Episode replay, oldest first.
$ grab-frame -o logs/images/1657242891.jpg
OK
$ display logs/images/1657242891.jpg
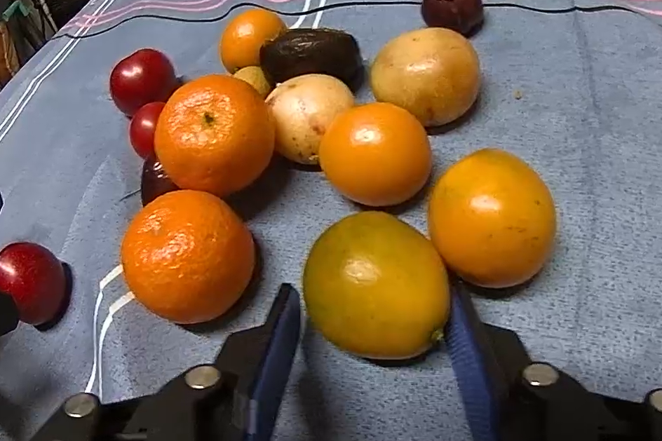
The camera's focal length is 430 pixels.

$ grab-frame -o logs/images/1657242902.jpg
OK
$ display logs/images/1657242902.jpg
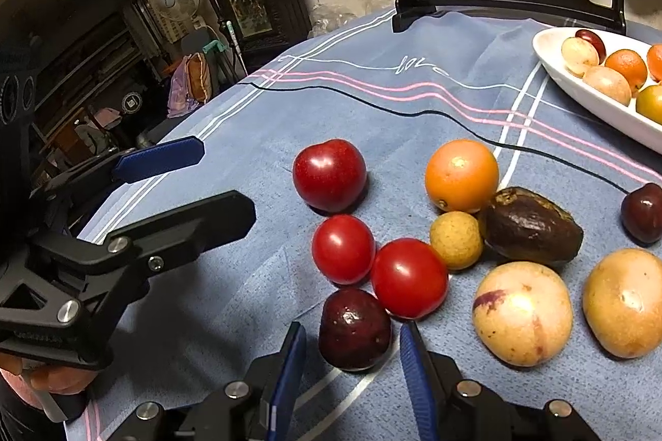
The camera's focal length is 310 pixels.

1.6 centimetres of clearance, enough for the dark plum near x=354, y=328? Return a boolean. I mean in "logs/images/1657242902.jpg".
false

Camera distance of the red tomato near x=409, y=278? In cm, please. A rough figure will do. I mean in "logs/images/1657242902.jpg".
The estimated depth of the red tomato near x=409, y=278 from the camera is 11 centimetres.

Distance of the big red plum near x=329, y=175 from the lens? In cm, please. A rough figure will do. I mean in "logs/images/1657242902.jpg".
The camera is separated from the big red plum near x=329, y=175 by 16 centimetres.

